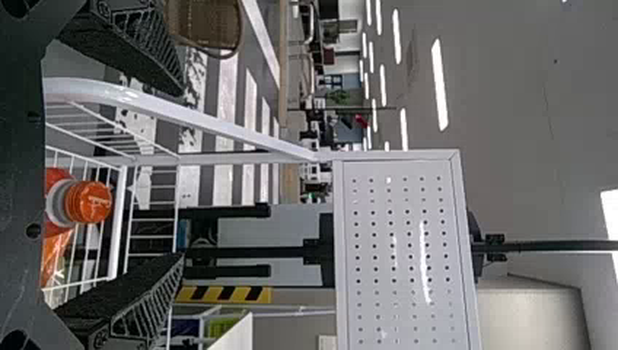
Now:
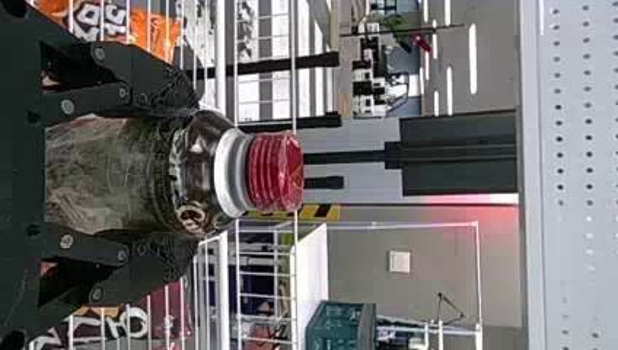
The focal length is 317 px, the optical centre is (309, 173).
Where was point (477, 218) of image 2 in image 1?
hidden
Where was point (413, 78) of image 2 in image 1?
[357, 146]
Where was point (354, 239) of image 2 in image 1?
[285, 323]
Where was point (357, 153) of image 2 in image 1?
[279, 249]
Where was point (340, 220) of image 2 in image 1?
[270, 304]
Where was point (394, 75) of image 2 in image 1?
[339, 144]
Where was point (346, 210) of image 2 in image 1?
[277, 293]
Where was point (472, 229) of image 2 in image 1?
hidden
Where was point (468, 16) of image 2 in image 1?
[399, 101]
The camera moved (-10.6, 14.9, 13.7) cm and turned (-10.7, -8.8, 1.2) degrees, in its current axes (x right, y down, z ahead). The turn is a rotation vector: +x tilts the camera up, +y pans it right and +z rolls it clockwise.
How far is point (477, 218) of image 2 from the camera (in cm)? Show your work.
In image 1: hidden, so can't triangulate
Depth by eye ~ 183.7 cm
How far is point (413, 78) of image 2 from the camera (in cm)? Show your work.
In image 1: (357, 146)
Lens distortion: small
Corrected for the turn = (357, 146) rotated by (10.7, 8.8, -1.2) degrees = (410, 81)
Disparity in x = 410 - 413 = -3 px, too small to triangulate
Depth by eye ~ 889.8 cm
